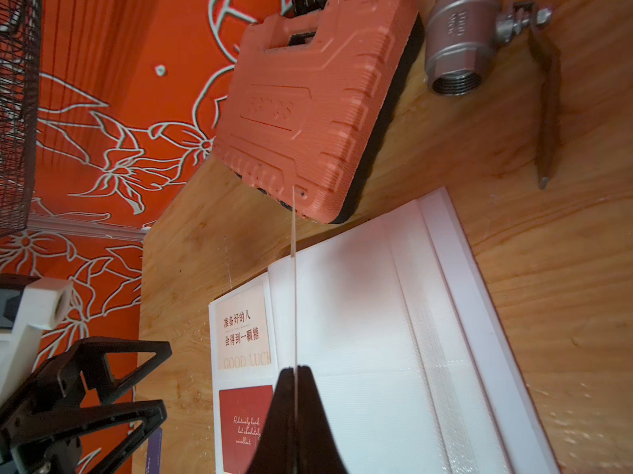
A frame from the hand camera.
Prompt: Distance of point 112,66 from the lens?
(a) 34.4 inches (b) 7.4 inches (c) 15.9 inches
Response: (c)

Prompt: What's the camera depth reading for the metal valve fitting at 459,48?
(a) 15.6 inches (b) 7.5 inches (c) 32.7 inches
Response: (b)

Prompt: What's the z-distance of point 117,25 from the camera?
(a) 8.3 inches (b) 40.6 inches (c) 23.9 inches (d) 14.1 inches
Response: (d)

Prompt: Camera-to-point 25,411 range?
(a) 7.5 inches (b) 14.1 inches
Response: (a)

